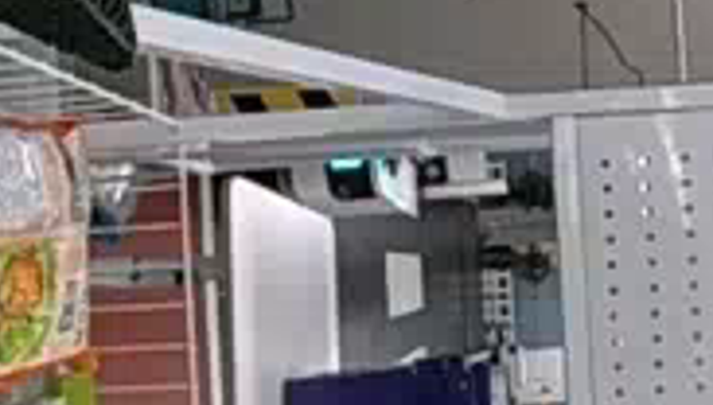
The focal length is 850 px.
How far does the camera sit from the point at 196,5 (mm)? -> 1840mm
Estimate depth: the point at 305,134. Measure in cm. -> 58.8cm
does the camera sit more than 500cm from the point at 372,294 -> no
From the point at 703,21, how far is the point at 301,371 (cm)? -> 136.4cm
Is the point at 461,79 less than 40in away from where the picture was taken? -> no
